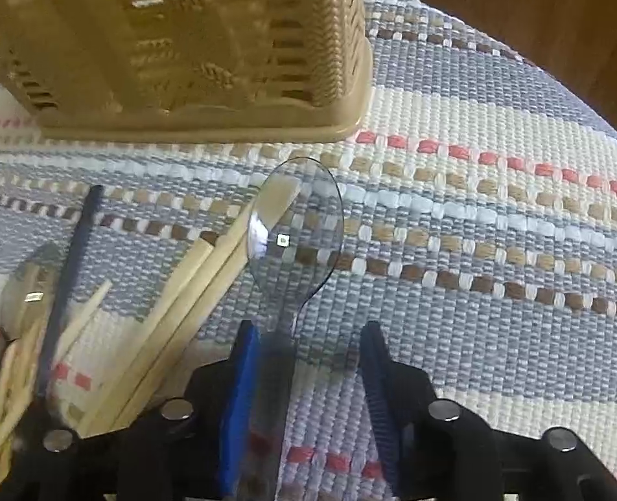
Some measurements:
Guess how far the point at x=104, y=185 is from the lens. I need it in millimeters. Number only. 170
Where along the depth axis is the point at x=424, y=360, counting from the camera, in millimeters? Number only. 129
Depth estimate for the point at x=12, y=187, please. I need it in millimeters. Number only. 181
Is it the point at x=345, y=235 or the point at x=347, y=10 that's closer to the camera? point at x=347, y=10
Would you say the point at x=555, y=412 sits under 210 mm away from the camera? Yes
